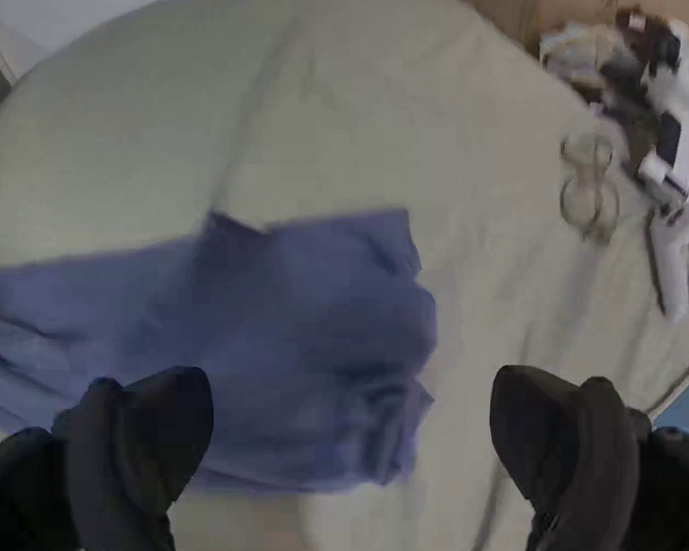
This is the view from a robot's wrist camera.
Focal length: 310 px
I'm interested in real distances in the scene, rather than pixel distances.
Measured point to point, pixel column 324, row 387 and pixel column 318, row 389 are 4 mm apart.
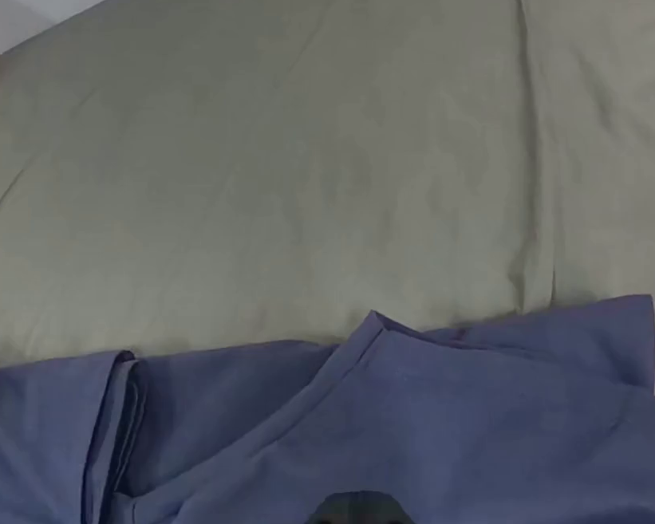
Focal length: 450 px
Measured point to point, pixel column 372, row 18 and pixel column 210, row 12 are 259 mm apart.
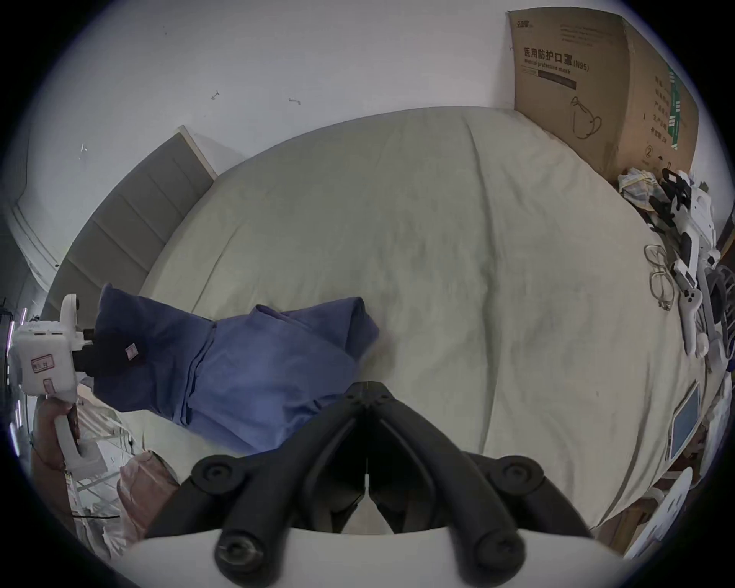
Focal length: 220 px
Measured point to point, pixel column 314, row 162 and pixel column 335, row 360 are 534 mm apart.
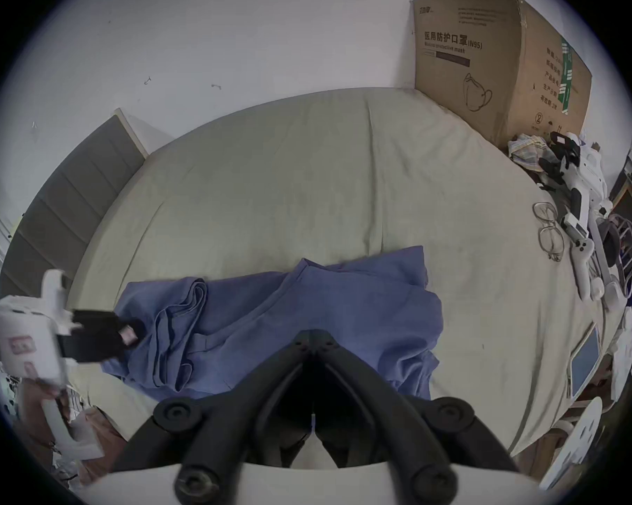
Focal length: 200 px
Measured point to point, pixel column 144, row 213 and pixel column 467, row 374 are 709 mm apart.
